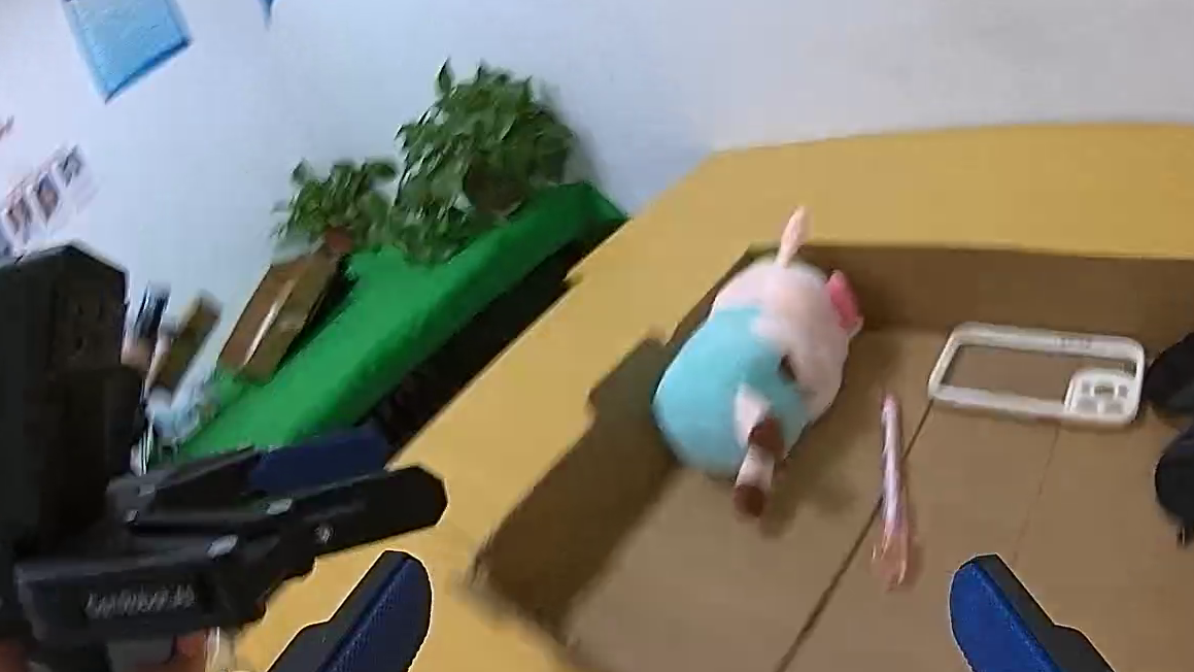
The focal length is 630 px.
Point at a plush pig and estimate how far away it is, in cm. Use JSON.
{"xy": [758, 371], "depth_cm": 38.6}
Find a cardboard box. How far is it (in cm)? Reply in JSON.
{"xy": [763, 636], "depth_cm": 33.3}
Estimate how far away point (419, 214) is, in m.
1.28
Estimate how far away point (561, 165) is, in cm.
127.9
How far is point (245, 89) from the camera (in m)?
1.77
